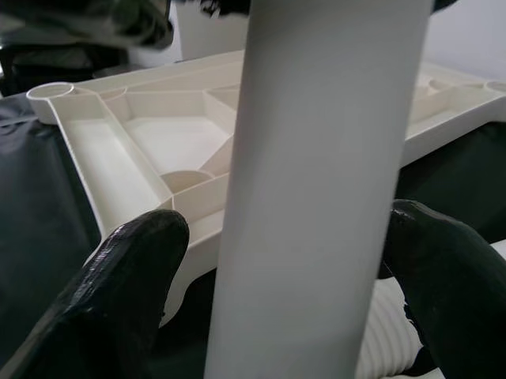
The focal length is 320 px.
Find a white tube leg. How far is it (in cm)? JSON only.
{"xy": [330, 65], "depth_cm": 6.6}
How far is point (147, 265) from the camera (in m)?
0.073
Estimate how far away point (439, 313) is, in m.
0.069
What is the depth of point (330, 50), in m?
0.066
